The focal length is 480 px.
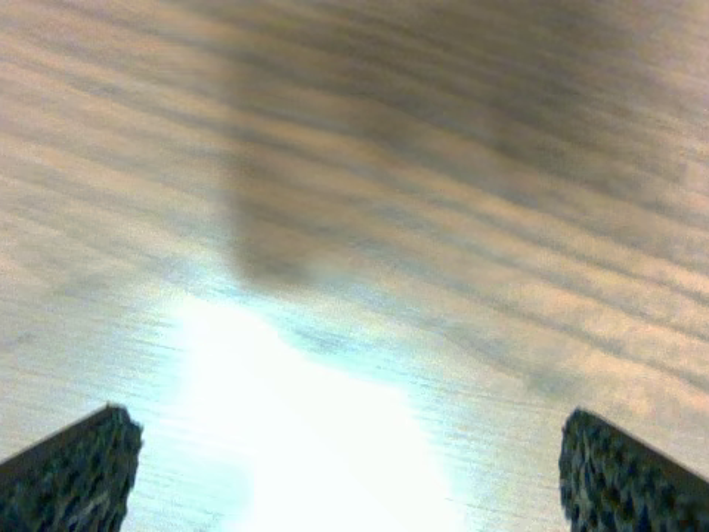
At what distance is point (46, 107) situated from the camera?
0.129m

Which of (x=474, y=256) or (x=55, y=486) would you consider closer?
(x=55, y=486)

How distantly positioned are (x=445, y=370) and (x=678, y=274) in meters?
0.076

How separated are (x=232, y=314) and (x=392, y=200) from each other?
5.8cm

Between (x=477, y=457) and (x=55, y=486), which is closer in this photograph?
(x=55, y=486)

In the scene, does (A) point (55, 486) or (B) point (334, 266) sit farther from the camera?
(B) point (334, 266)

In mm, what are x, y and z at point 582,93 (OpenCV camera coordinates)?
(63, -47, 131)

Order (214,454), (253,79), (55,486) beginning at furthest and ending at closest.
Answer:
(214,454), (253,79), (55,486)

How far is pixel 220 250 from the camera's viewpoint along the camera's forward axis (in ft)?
0.454

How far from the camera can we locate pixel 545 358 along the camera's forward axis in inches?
5.85

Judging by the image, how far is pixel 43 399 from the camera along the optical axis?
14.7cm

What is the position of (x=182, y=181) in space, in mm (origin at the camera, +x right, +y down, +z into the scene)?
(-48, -24, 134)

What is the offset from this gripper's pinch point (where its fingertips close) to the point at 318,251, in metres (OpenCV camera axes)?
(-0.009, -0.038, 0.044)

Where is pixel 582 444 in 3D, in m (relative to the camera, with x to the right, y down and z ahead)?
(0.041, 0.032, 0.087)

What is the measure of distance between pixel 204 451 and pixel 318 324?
2.22 inches

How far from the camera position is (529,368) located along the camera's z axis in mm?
149

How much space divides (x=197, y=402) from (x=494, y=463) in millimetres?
97

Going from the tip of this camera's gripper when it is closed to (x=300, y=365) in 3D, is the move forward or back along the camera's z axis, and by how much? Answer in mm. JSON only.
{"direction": "forward", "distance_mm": 52}

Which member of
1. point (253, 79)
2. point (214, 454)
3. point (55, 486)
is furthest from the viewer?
point (214, 454)

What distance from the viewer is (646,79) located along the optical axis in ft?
0.430

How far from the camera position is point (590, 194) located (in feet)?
0.451

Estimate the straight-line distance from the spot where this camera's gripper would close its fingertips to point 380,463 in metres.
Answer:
0.068

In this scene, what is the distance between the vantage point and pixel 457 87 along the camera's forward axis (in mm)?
130

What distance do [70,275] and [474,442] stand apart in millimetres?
134

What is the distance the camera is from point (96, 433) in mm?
81

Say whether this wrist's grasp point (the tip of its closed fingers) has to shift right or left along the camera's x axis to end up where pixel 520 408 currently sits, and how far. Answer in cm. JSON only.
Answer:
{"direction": "right", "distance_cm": 5.4}

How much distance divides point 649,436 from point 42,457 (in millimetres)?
169
